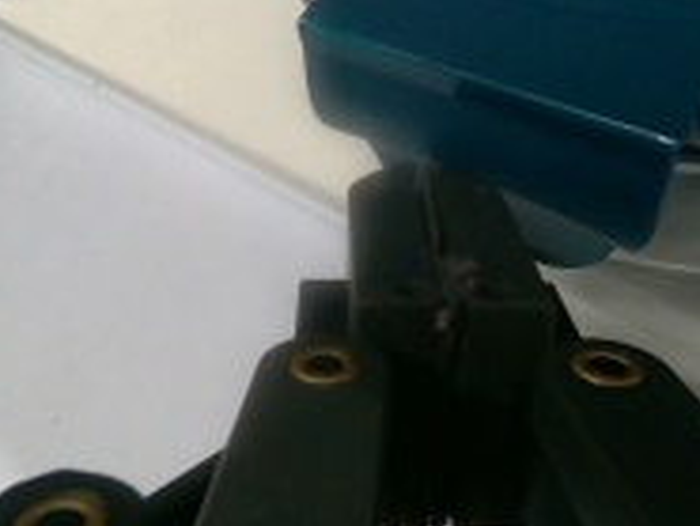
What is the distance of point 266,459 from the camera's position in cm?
6.3

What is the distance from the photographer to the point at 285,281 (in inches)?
7.32

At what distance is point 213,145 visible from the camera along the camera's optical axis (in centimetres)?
20.8

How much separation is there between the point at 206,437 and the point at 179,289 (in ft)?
0.124

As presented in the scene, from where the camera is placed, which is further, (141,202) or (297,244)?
(141,202)

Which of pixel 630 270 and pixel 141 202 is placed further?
pixel 141 202

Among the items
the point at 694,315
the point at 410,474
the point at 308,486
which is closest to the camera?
the point at 308,486

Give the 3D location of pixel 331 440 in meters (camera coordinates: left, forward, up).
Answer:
(0.002, 0.065, -0.014)

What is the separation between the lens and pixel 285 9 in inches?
8.38

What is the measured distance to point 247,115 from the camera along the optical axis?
0.649 ft

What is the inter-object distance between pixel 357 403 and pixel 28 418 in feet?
0.458

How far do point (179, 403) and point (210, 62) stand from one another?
89mm

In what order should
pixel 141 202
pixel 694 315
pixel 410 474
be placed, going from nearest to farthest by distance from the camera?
pixel 410 474, pixel 694 315, pixel 141 202

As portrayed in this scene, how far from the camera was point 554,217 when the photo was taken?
9.0 centimetres

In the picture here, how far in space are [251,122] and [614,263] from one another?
0.091m

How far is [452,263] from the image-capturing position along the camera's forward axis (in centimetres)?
8.1

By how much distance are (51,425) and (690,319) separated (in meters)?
0.134

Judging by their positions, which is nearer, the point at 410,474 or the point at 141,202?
the point at 410,474

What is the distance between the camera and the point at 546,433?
73mm

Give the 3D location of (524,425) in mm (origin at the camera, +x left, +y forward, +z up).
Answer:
(-17, 81, -16)

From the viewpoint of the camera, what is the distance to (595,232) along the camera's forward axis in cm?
8.5

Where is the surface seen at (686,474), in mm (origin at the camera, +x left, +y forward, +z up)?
(-25, 62, -15)

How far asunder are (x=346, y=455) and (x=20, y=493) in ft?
0.080
